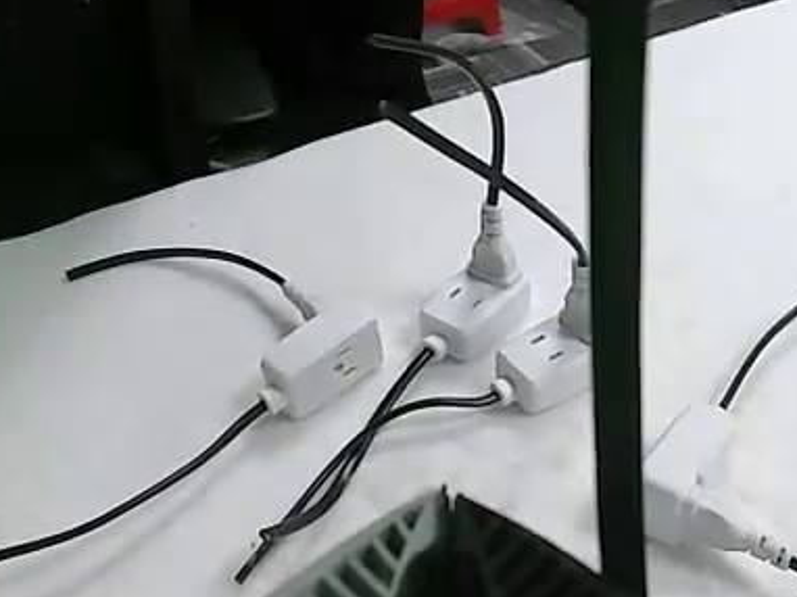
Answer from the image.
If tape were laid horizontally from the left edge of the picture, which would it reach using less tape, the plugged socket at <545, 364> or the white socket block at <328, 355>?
The white socket block

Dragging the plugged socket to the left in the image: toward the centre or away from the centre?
Toward the centre

